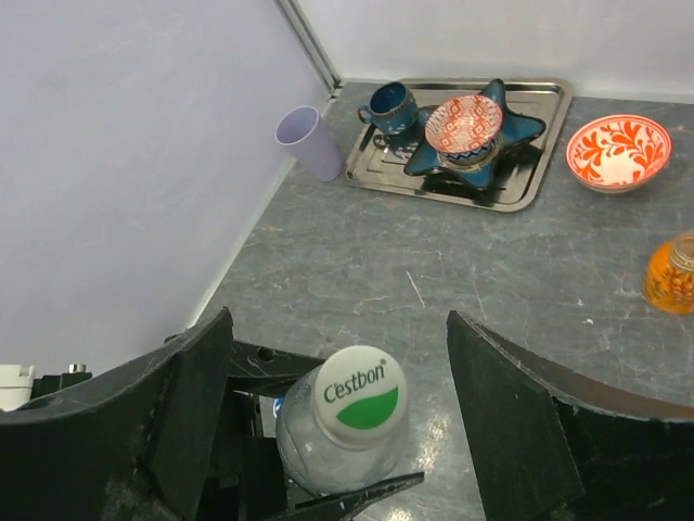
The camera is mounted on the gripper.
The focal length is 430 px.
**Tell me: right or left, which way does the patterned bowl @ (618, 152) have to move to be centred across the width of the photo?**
Left.

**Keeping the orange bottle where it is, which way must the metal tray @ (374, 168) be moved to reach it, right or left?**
Right.

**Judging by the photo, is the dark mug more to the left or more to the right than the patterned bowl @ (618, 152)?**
Left.

